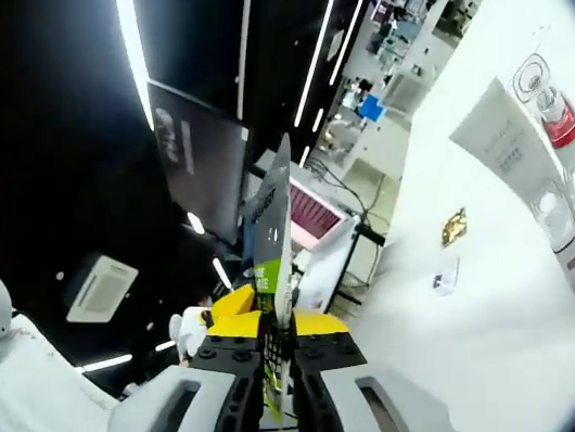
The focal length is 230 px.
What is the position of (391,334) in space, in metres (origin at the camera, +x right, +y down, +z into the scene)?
(0.194, 0.220, 0.356)

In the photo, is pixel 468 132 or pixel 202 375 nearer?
pixel 202 375

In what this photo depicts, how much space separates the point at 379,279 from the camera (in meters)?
0.552

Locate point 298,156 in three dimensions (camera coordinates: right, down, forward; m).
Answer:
(0.296, -1.503, 5.725)

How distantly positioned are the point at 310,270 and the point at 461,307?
560mm

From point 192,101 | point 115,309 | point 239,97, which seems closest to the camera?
point 192,101

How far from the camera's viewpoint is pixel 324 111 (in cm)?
538.0

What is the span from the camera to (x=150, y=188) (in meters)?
2.419

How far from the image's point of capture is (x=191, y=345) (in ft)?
0.689

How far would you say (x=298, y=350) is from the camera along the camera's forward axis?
2.86 inches

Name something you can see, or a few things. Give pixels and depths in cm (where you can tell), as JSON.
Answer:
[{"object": "white table", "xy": [476, 319]}, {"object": "small clear sachet", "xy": [444, 276]}, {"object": "red cap", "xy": [561, 124]}, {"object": "white tube", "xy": [498, 129]}, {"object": "gold foil packet", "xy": [455, 227], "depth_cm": 33.6}, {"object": "flat grey packet", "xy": [273, 216]}]

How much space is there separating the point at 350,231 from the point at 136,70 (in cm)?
193.3

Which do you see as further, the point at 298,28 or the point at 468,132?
the point at 298,28

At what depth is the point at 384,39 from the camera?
3.665 m

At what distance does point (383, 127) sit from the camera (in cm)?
233.0

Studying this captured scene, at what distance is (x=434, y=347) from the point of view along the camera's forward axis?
0.233 metres

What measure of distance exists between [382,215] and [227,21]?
318.7 cm

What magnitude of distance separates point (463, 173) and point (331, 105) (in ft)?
18.549
